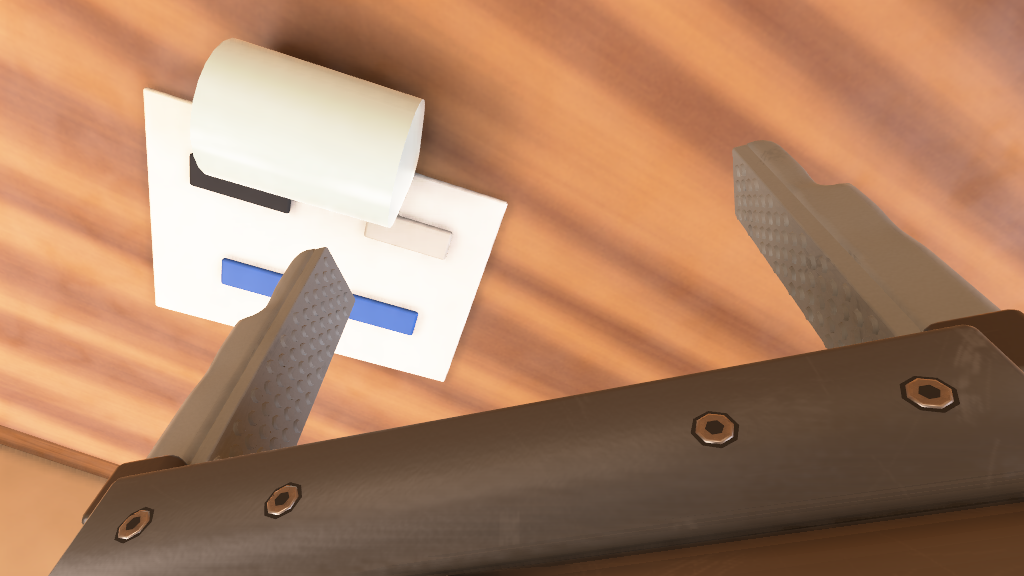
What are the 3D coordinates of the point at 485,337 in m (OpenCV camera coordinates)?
(-0.014, 0.027, 0.299)

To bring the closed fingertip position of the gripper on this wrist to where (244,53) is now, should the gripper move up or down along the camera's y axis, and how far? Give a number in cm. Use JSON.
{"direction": "up", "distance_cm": 6.6}

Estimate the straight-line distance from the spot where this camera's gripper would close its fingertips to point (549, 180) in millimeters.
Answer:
101

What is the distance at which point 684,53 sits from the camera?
0.703 feet

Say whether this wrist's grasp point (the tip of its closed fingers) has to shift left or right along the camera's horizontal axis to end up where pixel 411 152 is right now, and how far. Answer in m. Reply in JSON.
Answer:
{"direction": "left", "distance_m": 0.041}

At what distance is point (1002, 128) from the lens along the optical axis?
8.86 inches

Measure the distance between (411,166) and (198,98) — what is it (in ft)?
0.240

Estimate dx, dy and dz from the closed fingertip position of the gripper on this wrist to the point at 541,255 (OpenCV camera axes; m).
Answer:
(0.010, 0.000, 0.117)

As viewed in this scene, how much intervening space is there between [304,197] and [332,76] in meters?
0.045

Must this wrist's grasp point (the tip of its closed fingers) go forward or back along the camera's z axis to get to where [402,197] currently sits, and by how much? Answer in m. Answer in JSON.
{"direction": "forward", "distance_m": 0.063}

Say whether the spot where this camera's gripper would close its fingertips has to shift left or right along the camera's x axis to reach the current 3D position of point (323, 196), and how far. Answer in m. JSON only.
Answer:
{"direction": "left", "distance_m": 0.073}

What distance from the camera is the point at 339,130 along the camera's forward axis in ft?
0.621

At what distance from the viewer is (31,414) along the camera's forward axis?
1.154 feet

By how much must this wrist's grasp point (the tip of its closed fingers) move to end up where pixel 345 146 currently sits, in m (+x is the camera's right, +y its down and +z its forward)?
(-0.062, -0.033, 0.038)

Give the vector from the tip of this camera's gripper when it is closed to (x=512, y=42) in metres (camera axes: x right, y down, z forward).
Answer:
(-0.004, -0.080, 0.063)

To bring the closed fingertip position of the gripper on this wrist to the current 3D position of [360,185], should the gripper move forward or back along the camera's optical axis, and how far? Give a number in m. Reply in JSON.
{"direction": "forward", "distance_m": 0.044}

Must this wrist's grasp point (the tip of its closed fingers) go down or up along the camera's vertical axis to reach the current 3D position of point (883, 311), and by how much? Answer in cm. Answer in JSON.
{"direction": "down", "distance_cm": 1.9}

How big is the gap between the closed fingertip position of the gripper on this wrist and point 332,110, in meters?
0.088

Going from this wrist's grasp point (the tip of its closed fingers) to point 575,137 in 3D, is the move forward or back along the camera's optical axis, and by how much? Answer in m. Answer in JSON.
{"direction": "forward", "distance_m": 0.083}

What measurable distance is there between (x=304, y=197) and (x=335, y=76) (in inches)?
1.78
